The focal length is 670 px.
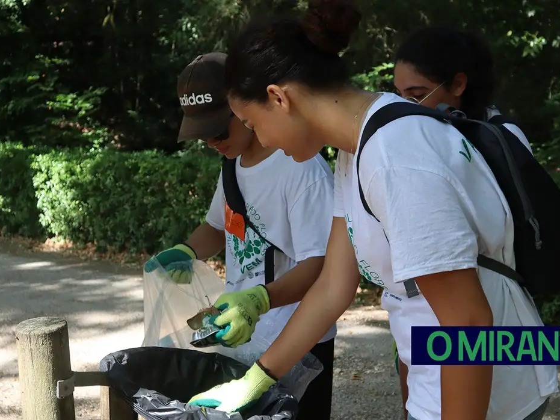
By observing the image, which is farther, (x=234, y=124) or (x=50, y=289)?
(x=50, y=289)

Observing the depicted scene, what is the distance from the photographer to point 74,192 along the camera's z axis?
7339mm

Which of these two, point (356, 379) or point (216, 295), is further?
point (356, 379)

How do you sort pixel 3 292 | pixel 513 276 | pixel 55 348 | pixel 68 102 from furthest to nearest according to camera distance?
1. pixel 68 102
2. pixel 3 292
3. pixel 55 348
4. pixel 513 276

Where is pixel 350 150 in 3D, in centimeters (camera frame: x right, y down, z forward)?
(14, -12, 131)

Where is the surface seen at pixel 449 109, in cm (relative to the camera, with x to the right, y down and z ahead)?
(48, -28, 192)

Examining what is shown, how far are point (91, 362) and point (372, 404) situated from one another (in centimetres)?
184

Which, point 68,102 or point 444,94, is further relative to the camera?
point 68,102

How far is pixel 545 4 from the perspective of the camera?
805 centimetres

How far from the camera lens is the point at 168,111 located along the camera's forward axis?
1199 centimetres

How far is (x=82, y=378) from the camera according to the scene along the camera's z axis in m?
1.61

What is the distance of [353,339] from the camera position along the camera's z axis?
4.75 meters

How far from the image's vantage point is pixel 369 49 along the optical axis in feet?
25.7

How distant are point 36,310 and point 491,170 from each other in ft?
16.3

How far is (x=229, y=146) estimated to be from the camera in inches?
77.4

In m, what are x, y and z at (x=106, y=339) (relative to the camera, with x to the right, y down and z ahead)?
(-1.25, 0.93, 4.79)

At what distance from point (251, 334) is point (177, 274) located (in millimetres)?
469

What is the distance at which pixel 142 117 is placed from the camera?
11.8m

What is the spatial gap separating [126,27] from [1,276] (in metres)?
6.27

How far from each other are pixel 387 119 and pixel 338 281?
497 mm

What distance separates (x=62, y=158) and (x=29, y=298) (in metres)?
2.28

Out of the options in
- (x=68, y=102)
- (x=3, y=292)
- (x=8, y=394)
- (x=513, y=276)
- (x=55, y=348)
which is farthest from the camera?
(x=68, y=102)

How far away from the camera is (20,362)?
4.94 feet
